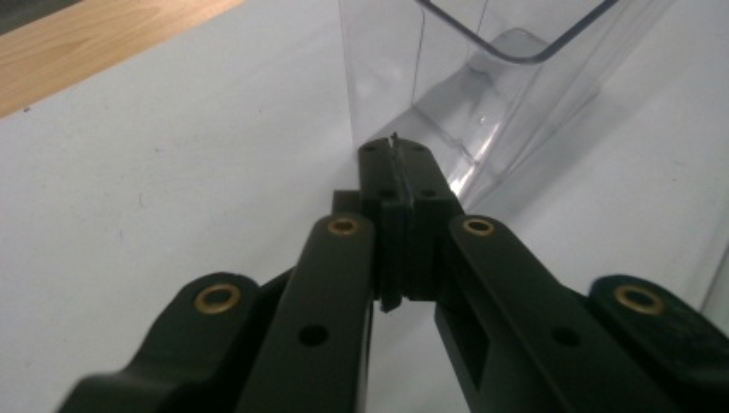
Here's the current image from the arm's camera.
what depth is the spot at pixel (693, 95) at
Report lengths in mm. 190mm.
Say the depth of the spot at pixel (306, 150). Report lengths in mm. 182mm.
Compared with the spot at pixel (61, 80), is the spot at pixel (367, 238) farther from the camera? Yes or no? No.
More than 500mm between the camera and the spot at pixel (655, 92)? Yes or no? No.
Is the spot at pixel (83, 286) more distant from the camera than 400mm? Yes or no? No.
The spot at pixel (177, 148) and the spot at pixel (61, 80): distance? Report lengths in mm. 118mm.
